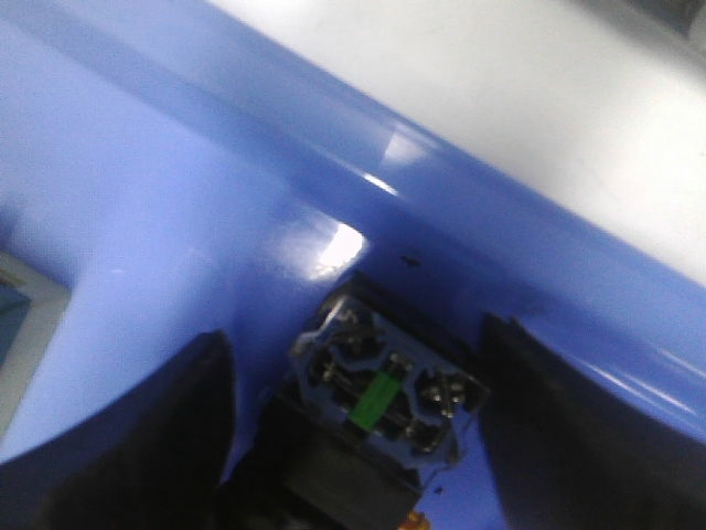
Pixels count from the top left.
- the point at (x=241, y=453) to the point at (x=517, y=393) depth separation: 35mm
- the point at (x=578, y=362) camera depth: 127mm
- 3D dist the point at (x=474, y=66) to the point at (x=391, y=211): 41mm
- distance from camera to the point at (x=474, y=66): 127mm
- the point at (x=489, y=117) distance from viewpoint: 127mm
